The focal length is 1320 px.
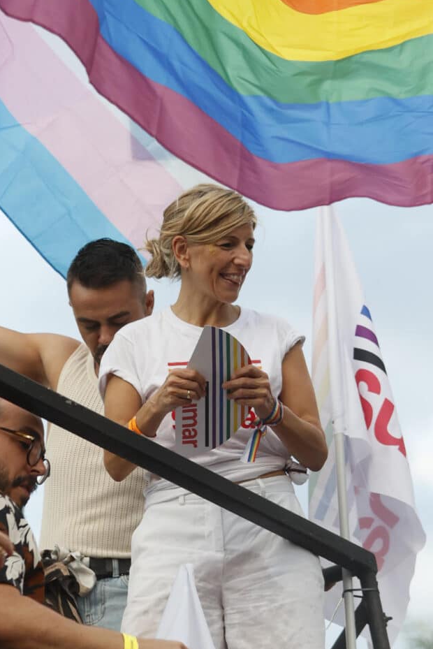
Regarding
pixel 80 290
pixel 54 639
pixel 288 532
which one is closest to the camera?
pixel 54 639

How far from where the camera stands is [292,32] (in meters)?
6.15

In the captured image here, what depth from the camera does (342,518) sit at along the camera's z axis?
4.89 meters

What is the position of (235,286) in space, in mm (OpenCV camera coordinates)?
(64, -125, 4385)

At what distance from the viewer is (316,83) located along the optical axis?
605cm

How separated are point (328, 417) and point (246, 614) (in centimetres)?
178

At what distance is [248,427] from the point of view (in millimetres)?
4062

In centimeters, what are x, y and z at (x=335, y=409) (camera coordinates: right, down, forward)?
(49, 35, 548)

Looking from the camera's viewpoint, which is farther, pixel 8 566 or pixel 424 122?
pixel 424 122

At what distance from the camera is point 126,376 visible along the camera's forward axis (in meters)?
4.17

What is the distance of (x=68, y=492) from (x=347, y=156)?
229 centimetres

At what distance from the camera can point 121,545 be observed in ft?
14.0

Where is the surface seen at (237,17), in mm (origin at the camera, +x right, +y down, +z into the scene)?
(91, -1366, 5843)

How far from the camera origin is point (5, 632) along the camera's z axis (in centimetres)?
267

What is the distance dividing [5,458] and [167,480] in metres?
0.83

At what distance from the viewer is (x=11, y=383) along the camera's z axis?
3.15 meters

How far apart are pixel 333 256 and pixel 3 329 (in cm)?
184

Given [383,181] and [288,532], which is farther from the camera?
[383,181]

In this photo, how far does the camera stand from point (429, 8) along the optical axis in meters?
6.54

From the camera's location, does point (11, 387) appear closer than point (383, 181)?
Yes

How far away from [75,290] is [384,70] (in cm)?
226

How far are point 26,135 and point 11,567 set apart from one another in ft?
9.77

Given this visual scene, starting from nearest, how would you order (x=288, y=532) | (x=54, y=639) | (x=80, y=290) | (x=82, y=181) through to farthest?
(x=54, y=639) → (x=288, y=532) → (x=80, y=290) → (x=82, y=181)
